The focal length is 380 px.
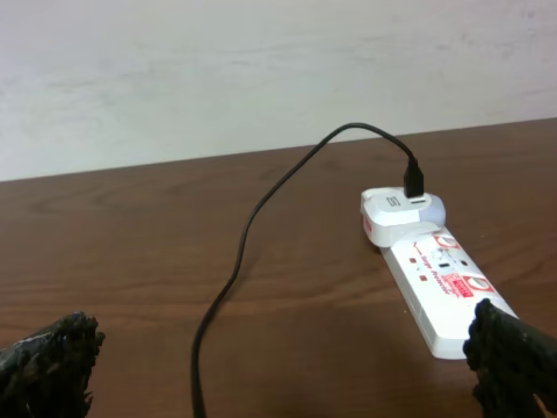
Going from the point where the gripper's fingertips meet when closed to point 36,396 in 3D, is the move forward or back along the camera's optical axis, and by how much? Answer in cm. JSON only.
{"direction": "back", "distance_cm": 2.6}

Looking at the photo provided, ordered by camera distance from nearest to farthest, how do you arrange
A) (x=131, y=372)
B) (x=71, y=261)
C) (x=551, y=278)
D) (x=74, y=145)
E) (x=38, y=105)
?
(x=131, y=372) → (x=551, y=278) → (x=71, y=261) → (x=38, y=105) → (x=74, y=145)

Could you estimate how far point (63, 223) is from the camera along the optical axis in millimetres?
486

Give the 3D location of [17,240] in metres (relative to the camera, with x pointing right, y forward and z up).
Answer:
(-0.325, 0.461, -0.040)

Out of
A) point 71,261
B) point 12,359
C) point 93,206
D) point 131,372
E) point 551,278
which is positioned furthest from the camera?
point 93,206

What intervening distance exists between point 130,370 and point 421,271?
0.244 m

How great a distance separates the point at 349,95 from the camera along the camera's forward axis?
0.585m

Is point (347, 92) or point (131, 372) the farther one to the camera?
point (347, 92)

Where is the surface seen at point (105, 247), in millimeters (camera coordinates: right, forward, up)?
(-199, 429, -45)

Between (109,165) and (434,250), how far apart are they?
0.514 metres

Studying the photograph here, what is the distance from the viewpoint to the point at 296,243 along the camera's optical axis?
40.1 centimetres

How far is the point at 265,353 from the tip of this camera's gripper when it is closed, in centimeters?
20.7

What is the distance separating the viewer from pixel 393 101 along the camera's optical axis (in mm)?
595

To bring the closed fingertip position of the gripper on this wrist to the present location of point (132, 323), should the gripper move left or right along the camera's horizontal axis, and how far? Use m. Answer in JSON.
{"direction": "left", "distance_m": 0.126}

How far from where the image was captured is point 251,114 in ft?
1.931

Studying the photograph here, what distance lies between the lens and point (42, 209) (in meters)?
0.528

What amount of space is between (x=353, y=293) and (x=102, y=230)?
0.315 m

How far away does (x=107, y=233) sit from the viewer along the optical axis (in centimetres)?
45.6

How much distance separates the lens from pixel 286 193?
1.620 ft

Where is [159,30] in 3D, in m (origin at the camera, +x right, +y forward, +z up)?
(-0.165, 0.517, 0.248)

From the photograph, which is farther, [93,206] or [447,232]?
[93,206]

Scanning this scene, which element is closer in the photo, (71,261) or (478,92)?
(71,261)

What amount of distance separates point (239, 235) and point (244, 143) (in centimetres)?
23.2

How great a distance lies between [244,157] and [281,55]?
16.5 centimetres

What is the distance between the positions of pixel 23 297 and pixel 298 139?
430 millimetres

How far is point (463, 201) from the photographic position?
43.8cm

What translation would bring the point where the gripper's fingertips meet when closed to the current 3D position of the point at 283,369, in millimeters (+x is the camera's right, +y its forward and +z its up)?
(5, 179, -83)
